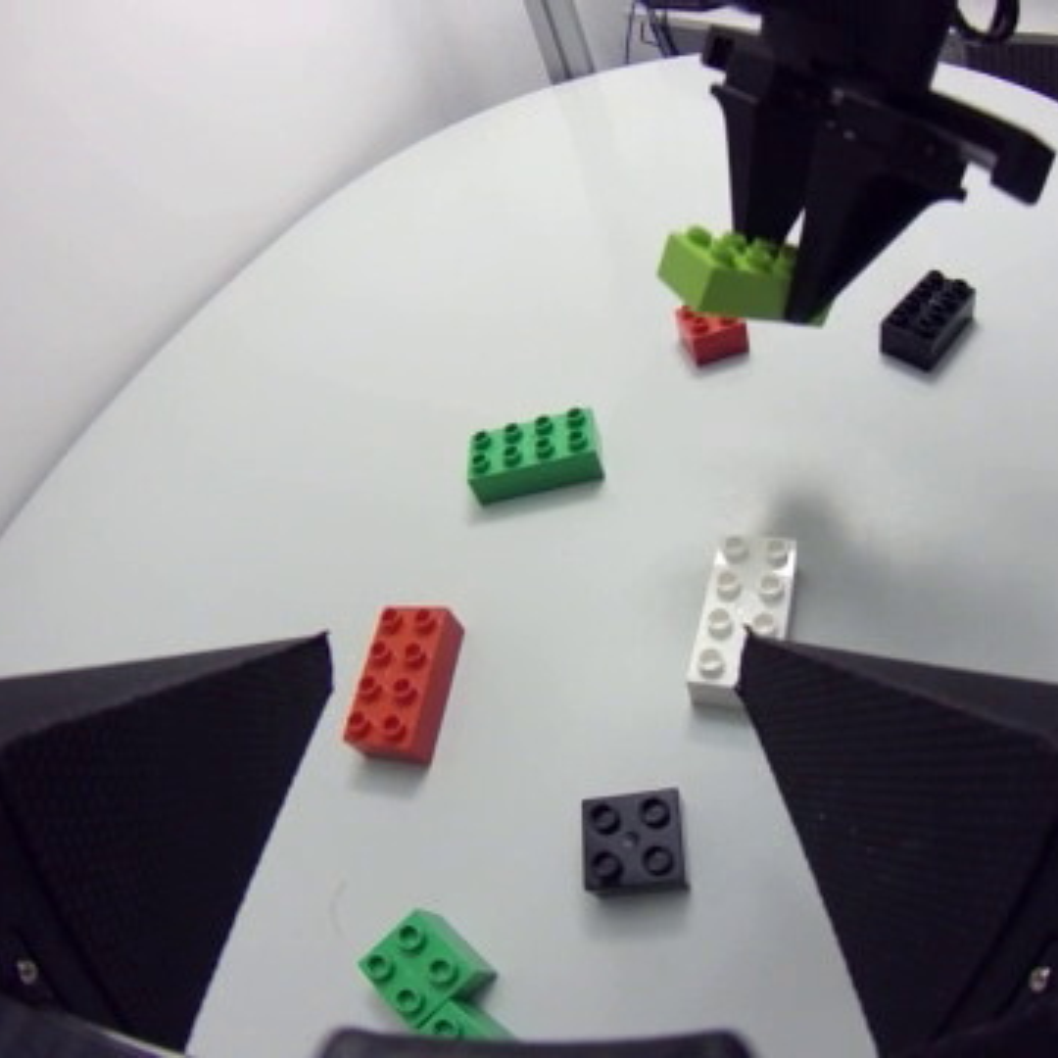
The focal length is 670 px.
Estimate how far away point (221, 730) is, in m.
0.074
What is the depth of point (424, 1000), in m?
0.159
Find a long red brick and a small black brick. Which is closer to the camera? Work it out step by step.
Long red brick: pixel (404, 683), depth ≈ 24.6 cm
Small black brick: pixel (633, 841), depth ≈ 18.2 cm
Depths: 18.2 < 24.6
Closer: small black brick
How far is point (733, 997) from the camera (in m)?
0.151
